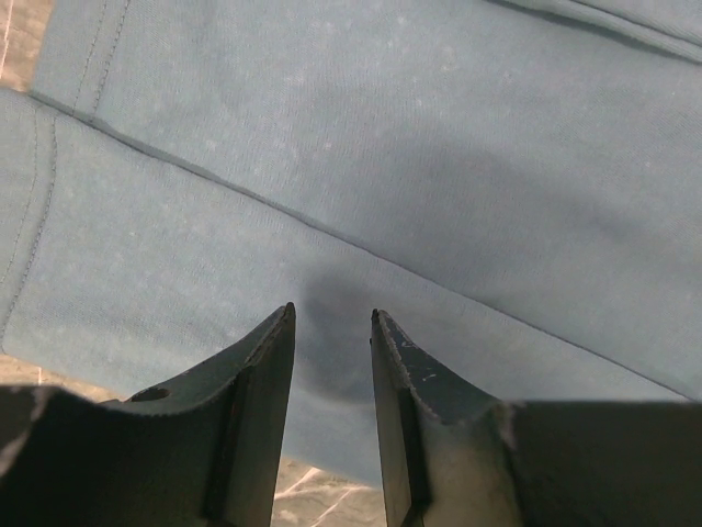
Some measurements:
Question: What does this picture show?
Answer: A dark two-fingered gripper is held above a grey-blue piece of fabric with stitched hems, lying on a brownish surface with pale veins.

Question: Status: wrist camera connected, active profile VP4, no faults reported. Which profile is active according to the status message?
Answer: The active profile is VP4.

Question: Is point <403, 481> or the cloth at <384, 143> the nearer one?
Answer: Point <403, 481>

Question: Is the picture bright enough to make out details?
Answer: Yes, the lighting is soft and even enough to see the stitching, though there is a faint shadow near the middle.

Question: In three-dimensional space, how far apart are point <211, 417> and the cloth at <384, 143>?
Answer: 119 mm

